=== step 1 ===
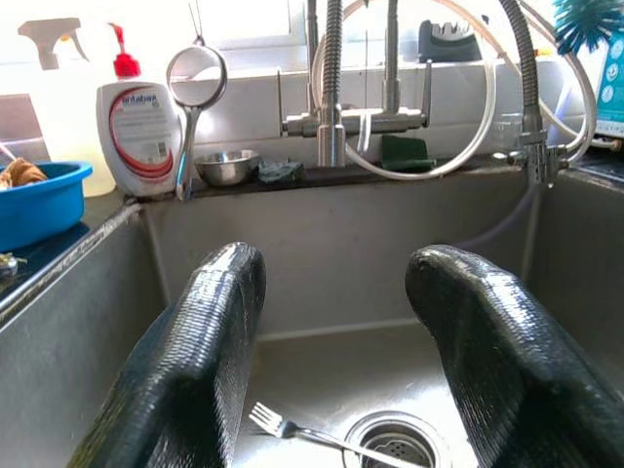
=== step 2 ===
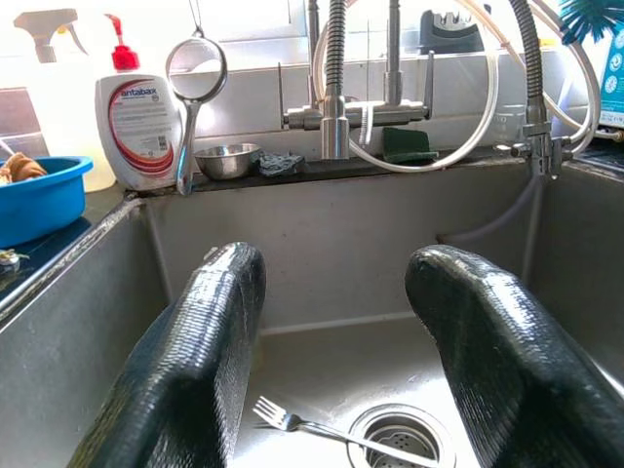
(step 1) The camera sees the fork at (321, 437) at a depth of 0.415 m.
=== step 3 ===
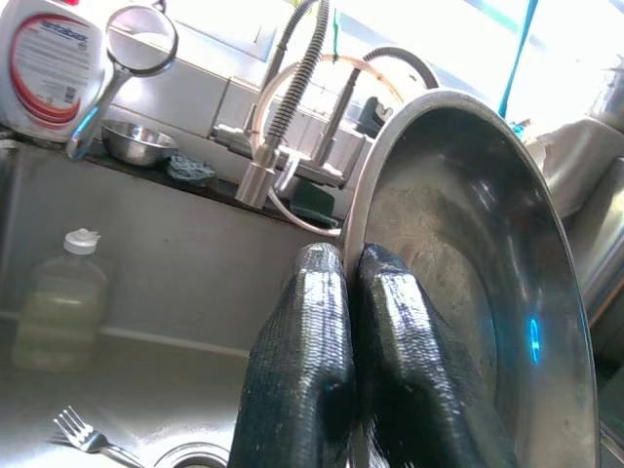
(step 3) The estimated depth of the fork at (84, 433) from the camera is 0.389 m.
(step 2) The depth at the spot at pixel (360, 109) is 0.471 m.
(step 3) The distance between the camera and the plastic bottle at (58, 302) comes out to 0.409 m.
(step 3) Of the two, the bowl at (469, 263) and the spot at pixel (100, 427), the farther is the spot at pixel (100, 427).
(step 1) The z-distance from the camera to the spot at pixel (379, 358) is 0.524 m.
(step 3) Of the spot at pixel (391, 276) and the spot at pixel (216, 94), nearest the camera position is the spot at pixel (391, 276).
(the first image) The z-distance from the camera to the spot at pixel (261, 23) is 0.563 m.
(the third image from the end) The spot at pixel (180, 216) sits 0.493 m from the camera.
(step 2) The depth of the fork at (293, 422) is 0.429 m.
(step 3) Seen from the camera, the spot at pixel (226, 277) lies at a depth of 0.532 m.
